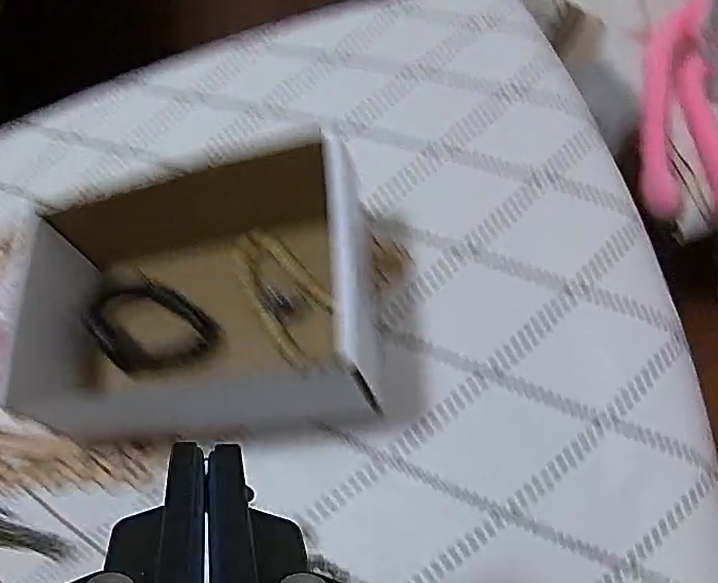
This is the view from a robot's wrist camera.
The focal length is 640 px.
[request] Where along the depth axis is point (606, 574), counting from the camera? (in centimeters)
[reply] Roughly 25.0cm
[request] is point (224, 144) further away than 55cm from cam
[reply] No
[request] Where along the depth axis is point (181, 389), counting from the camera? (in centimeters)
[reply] Roughly 26.0cm
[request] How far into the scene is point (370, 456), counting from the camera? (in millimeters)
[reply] Roughly 298mm
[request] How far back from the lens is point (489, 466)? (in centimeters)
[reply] Roughly 28.4cm
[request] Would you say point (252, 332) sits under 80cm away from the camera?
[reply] Yes
